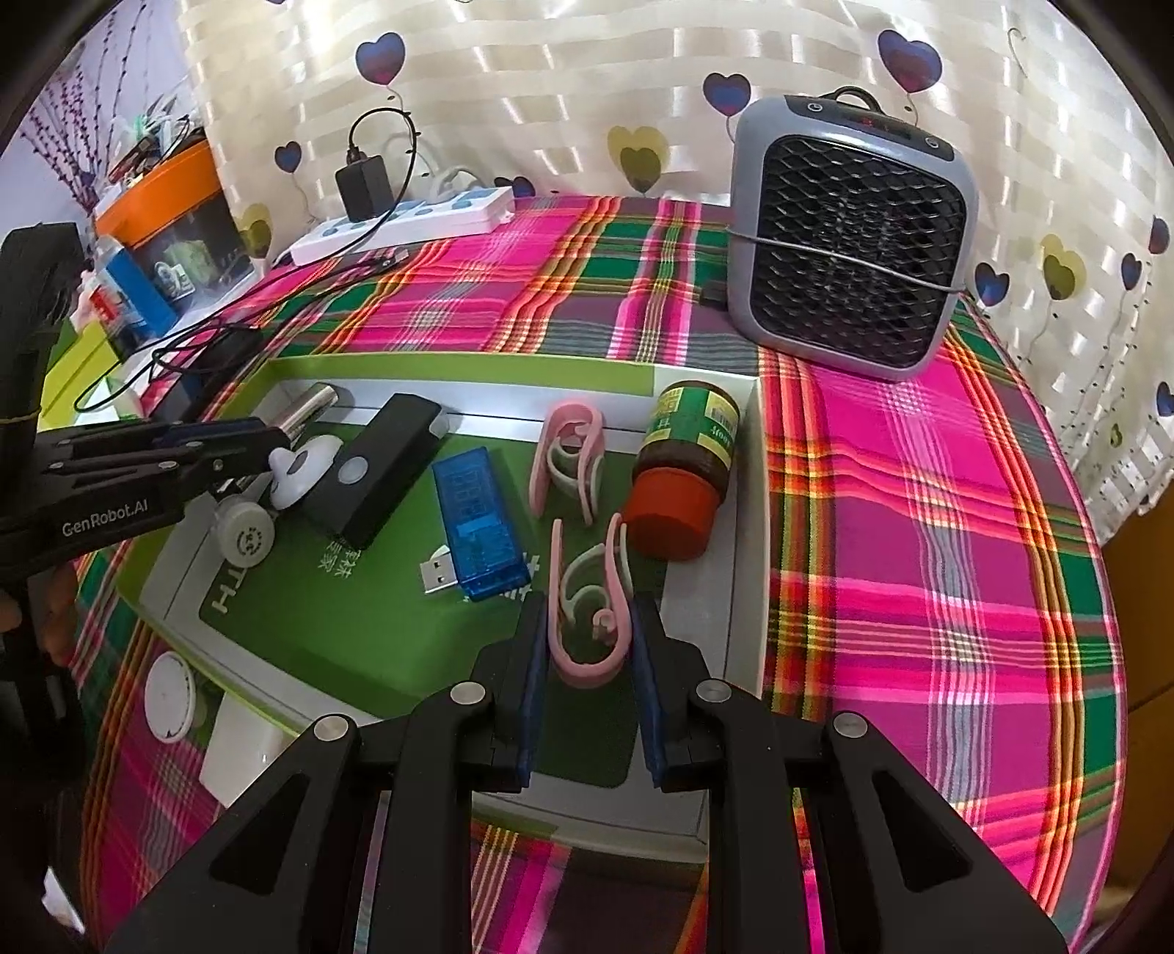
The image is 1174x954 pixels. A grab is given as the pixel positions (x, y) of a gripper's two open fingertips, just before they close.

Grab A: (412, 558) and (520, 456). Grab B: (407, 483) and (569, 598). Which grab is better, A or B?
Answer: A

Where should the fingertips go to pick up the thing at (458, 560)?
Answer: [[497, 446], [531, 613]]

